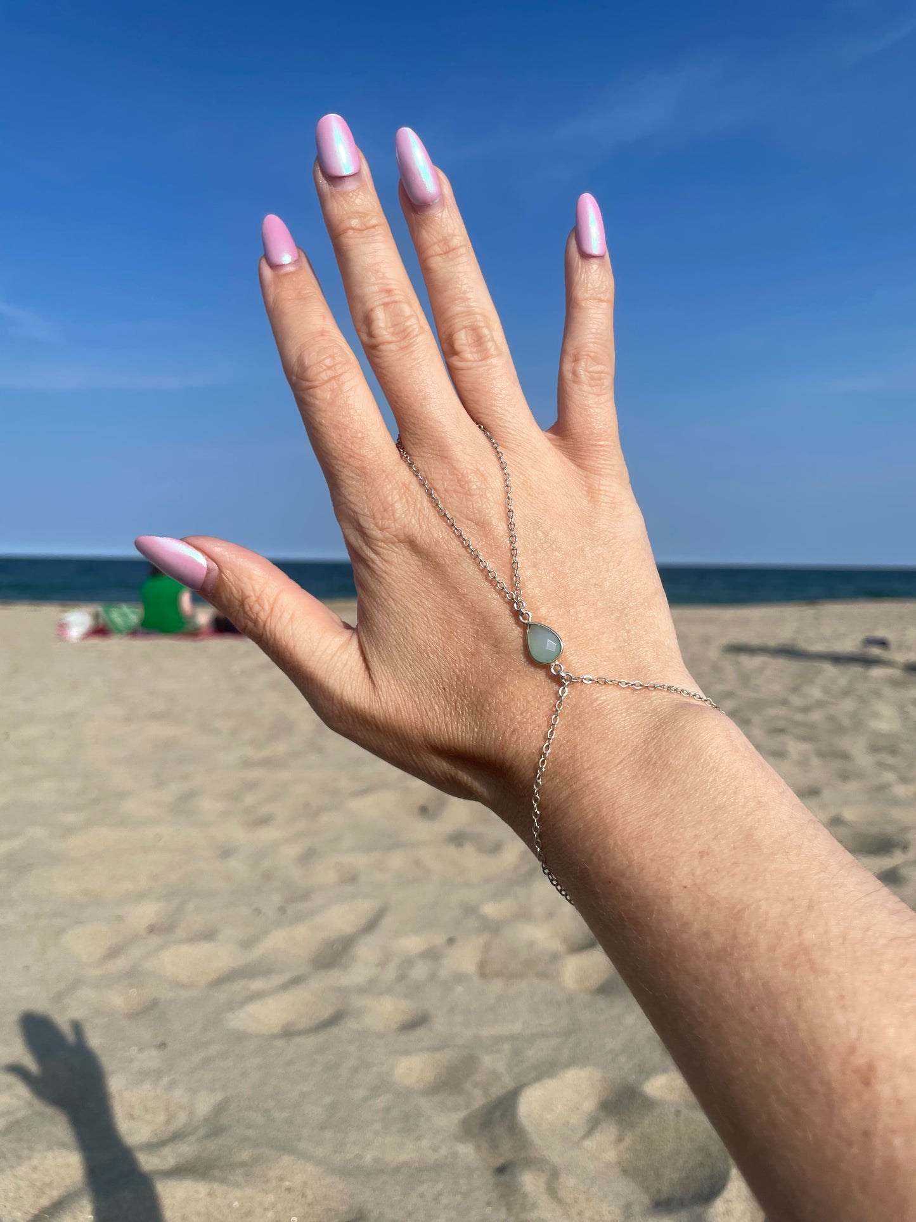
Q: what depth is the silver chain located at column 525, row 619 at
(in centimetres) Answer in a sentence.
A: The silver chain located at column 525, row 619 has a depth from the camera of 26.0 cm.
